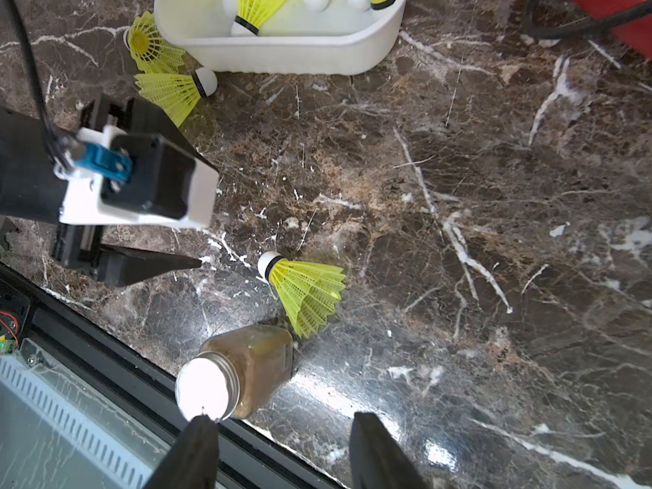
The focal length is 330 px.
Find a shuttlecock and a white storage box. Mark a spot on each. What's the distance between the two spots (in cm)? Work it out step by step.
Shuttlecock: at (309, 284), depth ≈ 27.0 cm
White storage box: at (341, 40), depth ≈ 25.5 cm
Gap in the image plane ≈ 18.2 cm
Depth gap = 27.0 - 25.5 = 1.5 cm
Total distance = sqrt(gap in the image plane^2 + depth gap^2) = sqrt(18.2^2 + 1.5^2) = 18.3 cm
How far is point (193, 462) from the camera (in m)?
0.074
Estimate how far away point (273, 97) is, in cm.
34.6
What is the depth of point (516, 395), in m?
0.251
